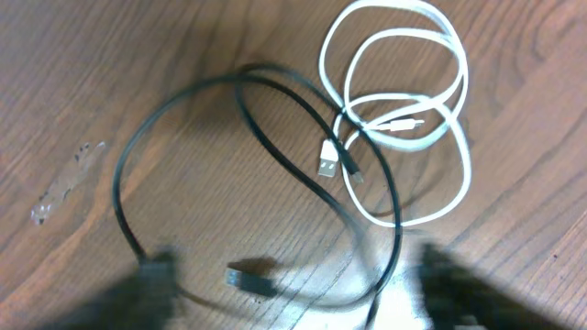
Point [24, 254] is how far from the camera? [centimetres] 23.2 centimetres
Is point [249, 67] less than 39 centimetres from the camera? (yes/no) yes
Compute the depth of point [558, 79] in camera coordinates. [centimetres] 23.4 centimetres
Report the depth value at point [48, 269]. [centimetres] 23.1 centimetres
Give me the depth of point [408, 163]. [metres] 0.231 metres
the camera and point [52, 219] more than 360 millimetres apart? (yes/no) no
